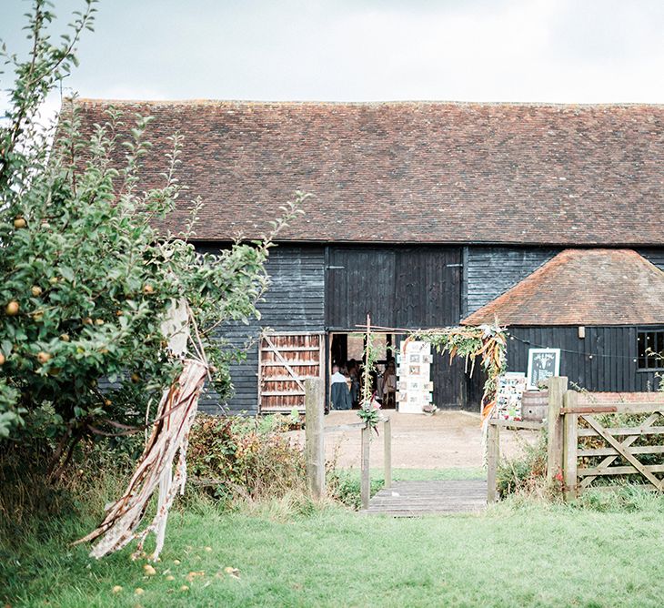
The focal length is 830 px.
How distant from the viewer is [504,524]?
28.3 feet

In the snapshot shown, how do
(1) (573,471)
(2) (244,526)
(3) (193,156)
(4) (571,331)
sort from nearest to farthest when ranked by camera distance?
1. (2) (244,526)
2. (1) (573,471)
3. (4) (571,331)
4. (3) (193,156)

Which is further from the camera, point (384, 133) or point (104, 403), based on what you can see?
point (384, 133)

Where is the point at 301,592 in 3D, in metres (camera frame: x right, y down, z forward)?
(-0.23, 2.18, 6.29)

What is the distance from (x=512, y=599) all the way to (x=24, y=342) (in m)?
3.91

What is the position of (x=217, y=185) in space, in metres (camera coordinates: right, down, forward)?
(-3.44, -3.57, 25.06)

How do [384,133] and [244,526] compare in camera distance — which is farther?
[384,133]

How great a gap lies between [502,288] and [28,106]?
63.7 ft

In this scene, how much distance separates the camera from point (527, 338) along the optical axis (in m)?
22.2

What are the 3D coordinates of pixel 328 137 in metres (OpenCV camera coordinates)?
(-0.10, -5.41, 27.14)

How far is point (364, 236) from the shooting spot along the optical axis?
23.4 metres

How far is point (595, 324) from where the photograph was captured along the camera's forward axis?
21.9 metres

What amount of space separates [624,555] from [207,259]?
4.42 m

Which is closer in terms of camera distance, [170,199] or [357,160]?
[170,199]

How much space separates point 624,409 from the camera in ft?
33.0

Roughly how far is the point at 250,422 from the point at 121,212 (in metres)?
4.13

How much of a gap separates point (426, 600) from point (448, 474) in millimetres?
7416

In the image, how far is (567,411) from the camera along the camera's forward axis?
10055mm

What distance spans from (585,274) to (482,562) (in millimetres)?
17630

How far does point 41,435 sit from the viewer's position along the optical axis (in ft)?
27.3

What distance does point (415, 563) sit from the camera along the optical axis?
6965mm

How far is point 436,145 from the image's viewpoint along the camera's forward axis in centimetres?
2705

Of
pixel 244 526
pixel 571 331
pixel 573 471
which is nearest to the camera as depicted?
pixel 244 526
